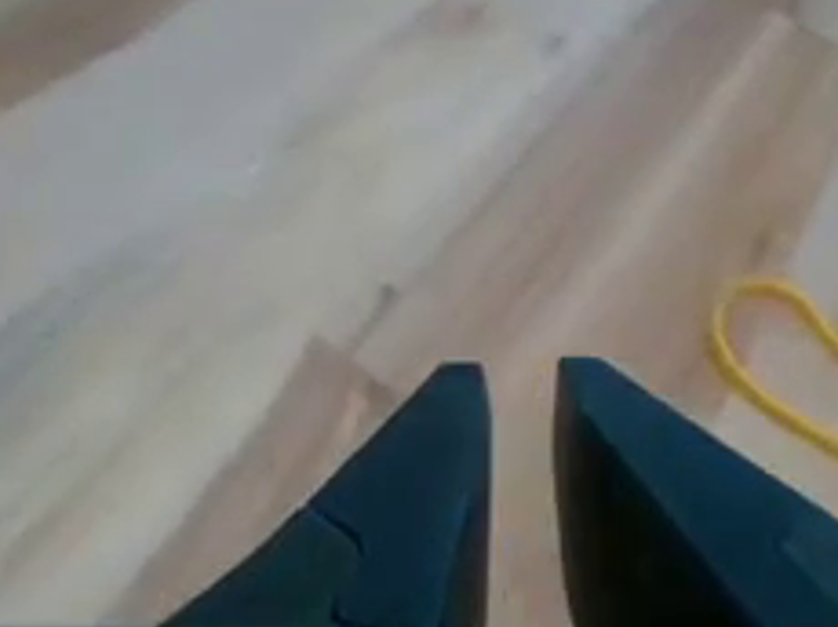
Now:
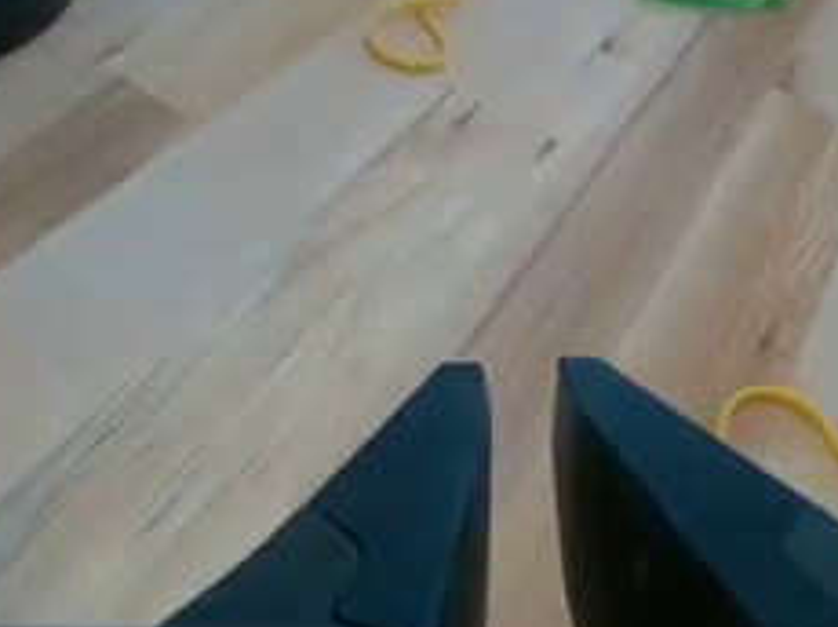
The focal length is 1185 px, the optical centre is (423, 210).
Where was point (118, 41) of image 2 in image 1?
out of view
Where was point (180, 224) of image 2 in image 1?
[190, 85]
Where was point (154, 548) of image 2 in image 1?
[159, 379]
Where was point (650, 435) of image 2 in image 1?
on the gripper
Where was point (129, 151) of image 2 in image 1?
[140, 14]
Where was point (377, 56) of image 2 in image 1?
out of view
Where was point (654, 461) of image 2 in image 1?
on the gripper
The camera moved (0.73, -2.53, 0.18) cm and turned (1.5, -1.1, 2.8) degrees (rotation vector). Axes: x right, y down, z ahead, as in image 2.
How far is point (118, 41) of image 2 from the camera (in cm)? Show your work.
Same point in image 1: out of view, so can't triangulate
Depth by eye ≈ 36.0 cm
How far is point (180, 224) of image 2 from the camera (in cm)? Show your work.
Same point in image 1: (190, 85)
Lens distortion: small
Corrected for the turn = (190, 85) rotated by (-1.5, 1.1, -2.8) degrees = (209, 128)
Parallax in y = 128 - 224 = -96 px
Pixels from centre = 128 - 210 = -82 px
Depth = (focal length × move down - pixels from centre × move ahead) / parallax = (1185 × (-2.53) - (-82) × 0.18) / (-96) = (-2998.05 - (-14.76)) / (-96) = -2983.29 / (-96) = 31.1 cm
